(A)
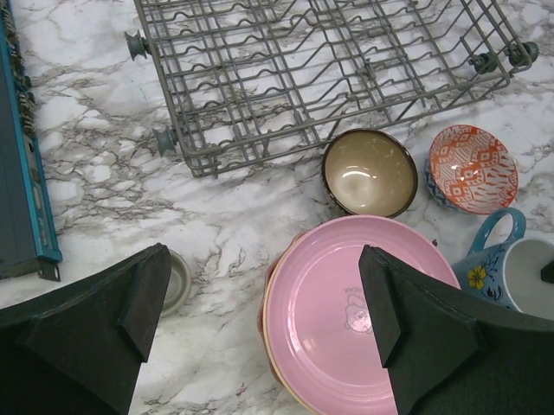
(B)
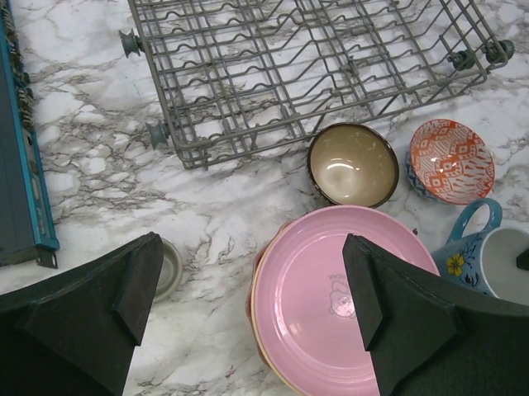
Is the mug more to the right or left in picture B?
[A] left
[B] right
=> B
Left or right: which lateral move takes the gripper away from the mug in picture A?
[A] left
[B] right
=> A
